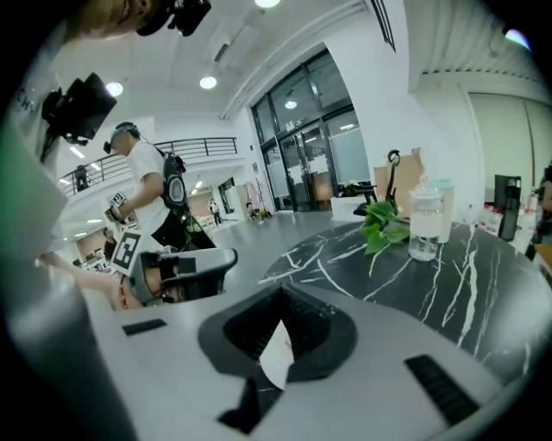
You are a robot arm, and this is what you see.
Prompt: Give me the range from the camera to pixel [325, 260].
Response: Roughly 1.2 feet from the viewpoint.

Prompt: Which is closer: pixel [329, 132], pixel [246, 185]?
Response: Pixel [329, 132] is nearer.

Prompt: Quick one: pixel [220, 137] nearer the lens than pixel [195, 163]?
Response: no

Prompt: I'd like the distance from the camera to pixel [224, 138].
Response: Maybe 15.8 feet.

Prompt: distance camera pixel [247, 116]
Response: I'd estimate 14.0 feet.

Prompt: Report the point-to-point distance between pixel [247, 116] and pixel [246, 185].
Response: 9.2 feet

